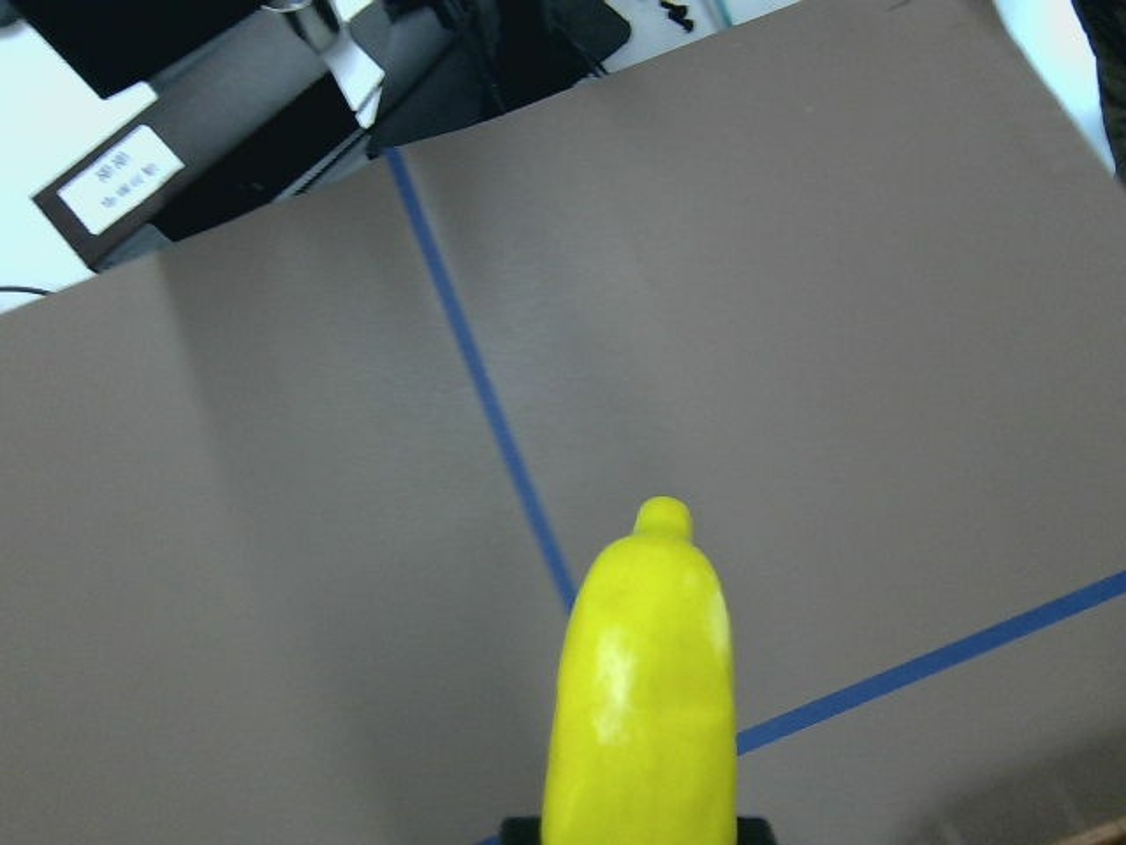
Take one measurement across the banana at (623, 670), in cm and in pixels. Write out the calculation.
Physical span ≈ 3.0 cm
Endpoints: (560, 670), (732, 670)
Apparent span = 732 − 560 = 172 px
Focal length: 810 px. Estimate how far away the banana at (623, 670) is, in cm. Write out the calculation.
Depth = focal length × physical span / apparent span = 810 × 3.0 / 172 = 14.1 cm
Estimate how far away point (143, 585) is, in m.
0.478
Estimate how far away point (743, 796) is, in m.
0.410
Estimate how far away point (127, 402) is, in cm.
51.3
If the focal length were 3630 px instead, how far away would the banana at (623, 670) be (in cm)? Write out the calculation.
Depth = focal length × physical span / apparent span = 3630 × 3.0 / 172 = 63.3 cm
